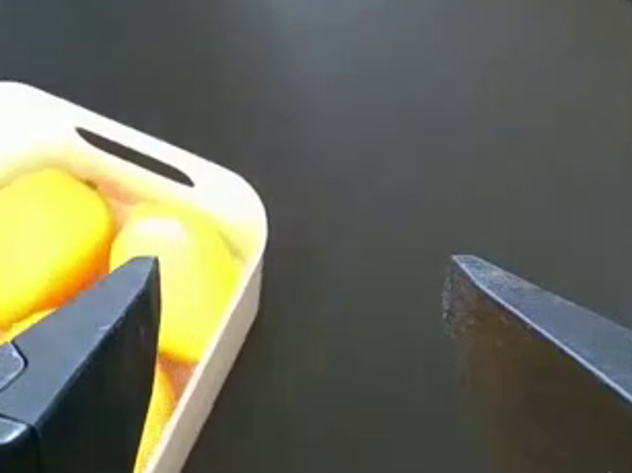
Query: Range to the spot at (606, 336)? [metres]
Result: 0.082 metres
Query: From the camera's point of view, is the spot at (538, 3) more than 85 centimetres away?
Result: no
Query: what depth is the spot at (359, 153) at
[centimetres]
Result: 33.1 centimetres
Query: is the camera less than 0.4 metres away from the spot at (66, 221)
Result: yes
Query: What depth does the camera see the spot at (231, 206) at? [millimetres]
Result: 249 millimetres
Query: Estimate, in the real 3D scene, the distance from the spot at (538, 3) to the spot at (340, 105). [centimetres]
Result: 12.2 centimetres
